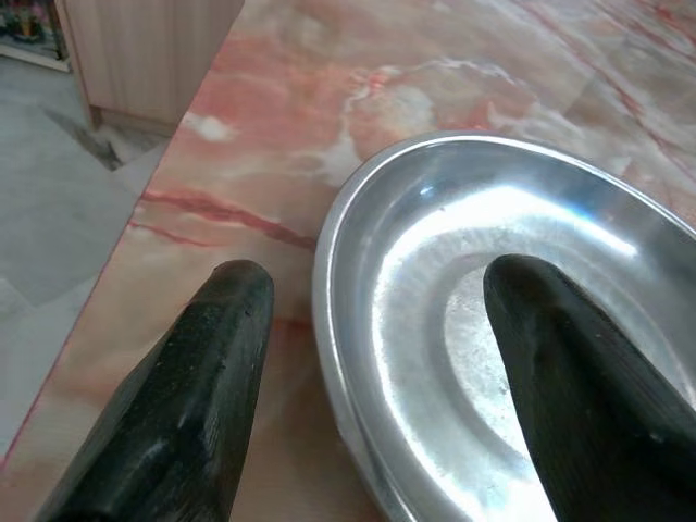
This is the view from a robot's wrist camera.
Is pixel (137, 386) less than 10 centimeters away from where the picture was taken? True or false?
True
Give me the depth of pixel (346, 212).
Around 14.2 centimeters
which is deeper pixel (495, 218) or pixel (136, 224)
Pixel (495, 218)
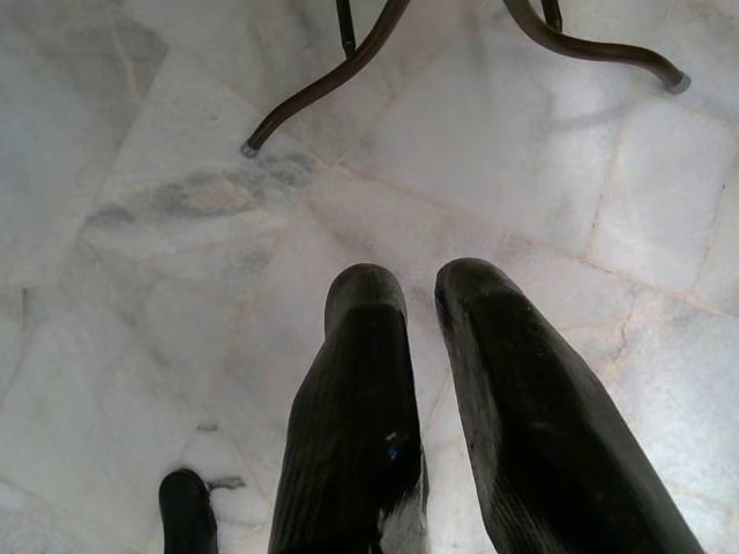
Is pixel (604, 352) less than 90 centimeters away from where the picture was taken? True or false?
True
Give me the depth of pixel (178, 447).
Around 67.5 centimeters
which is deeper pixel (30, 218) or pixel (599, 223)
Pixel (30, 218)
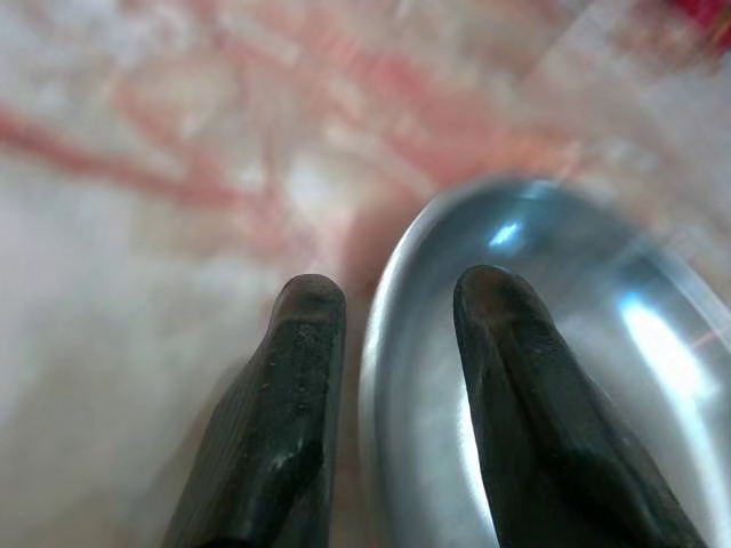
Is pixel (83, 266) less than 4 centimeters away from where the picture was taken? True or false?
False
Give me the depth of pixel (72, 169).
Around 11.8 centimeters
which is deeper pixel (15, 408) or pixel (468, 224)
Pixel (468, 224)
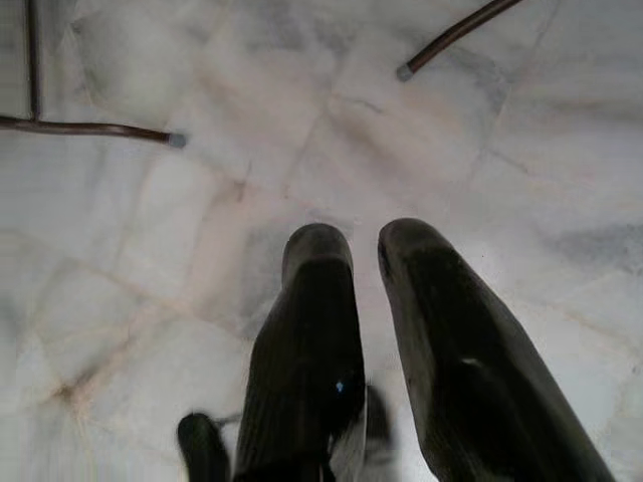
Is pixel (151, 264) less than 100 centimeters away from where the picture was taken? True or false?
True
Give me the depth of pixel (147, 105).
Around 80.8 centimeters
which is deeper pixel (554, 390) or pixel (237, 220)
Pixel (237, 220)
